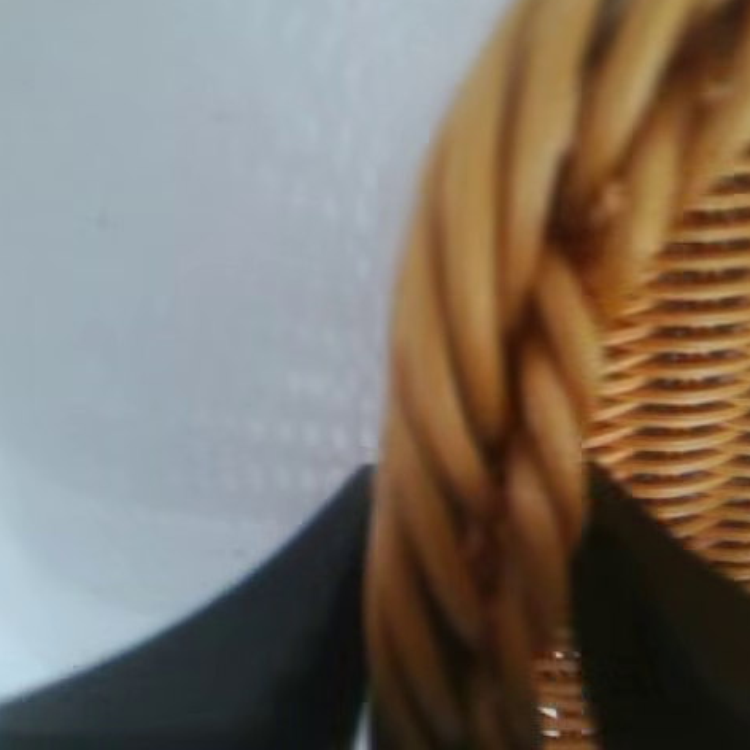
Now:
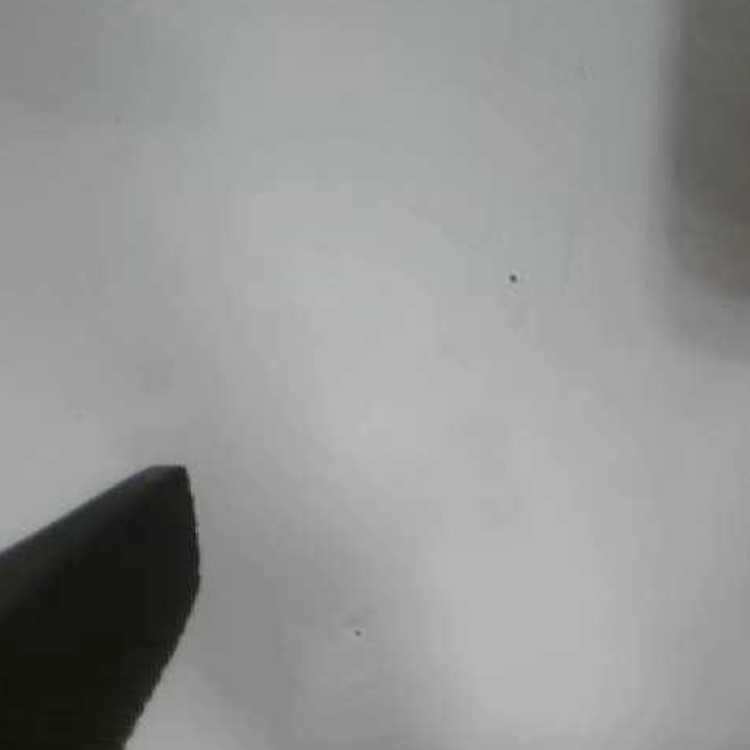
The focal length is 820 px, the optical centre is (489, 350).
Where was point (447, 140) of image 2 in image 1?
out of view
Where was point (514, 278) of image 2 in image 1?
out of view
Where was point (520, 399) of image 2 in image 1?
out of view
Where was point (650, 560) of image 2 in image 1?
out of view
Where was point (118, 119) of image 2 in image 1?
out of view
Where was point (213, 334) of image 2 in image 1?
out of view
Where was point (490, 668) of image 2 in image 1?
out of view
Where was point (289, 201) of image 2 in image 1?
out of view
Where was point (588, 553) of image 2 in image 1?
out of view
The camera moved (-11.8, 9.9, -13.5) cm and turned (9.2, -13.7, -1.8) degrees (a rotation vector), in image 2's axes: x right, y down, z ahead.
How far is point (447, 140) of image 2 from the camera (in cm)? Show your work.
Same point in image 1: out of view, so can't triangulate
Depth by eye ~ 28.6 cm
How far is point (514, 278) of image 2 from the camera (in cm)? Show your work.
Same point in image 1: out of view, so can't triangulate
Depth by eye ~ 30.1 cm
